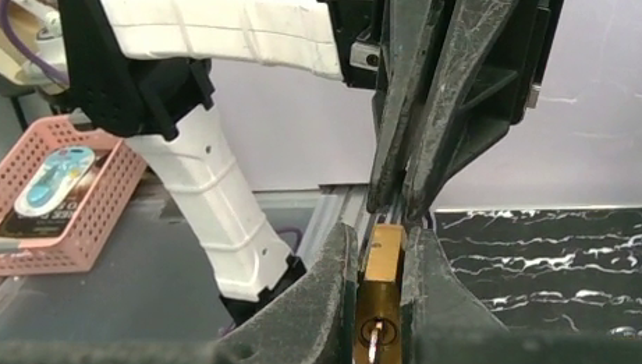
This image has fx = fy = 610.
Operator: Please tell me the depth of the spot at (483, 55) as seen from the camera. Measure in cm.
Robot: 18.5 centimeters.
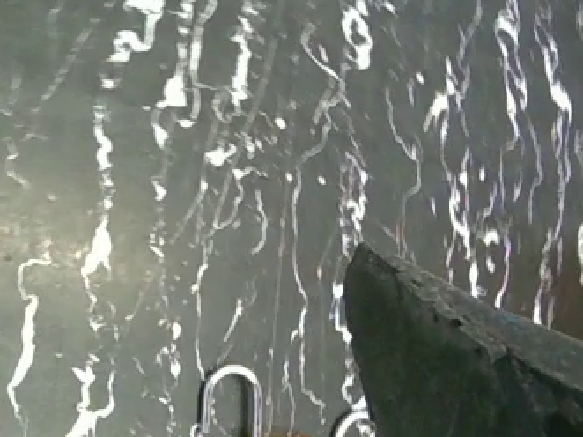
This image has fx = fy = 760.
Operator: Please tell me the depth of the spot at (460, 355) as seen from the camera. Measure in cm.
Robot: 10.4 centimeters.
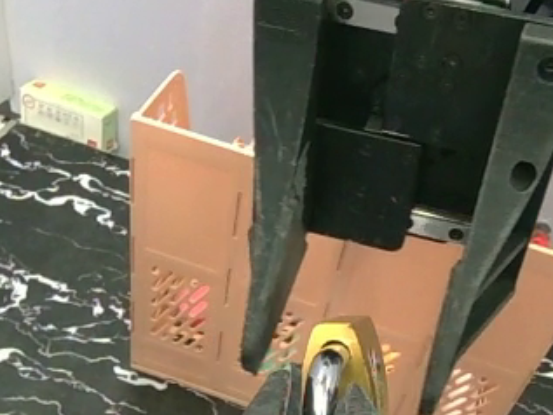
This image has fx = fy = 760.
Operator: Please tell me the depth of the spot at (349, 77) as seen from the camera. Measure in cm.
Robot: 25.9 centimeters.
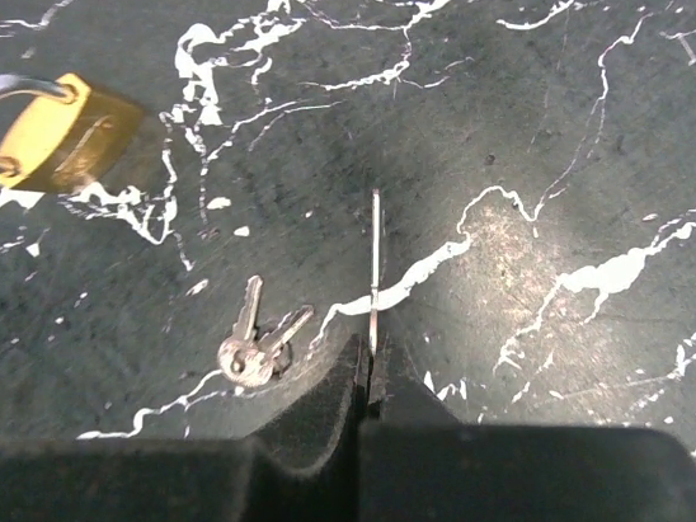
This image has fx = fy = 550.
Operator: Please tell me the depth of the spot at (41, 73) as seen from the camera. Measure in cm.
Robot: 18.9 centimeters.
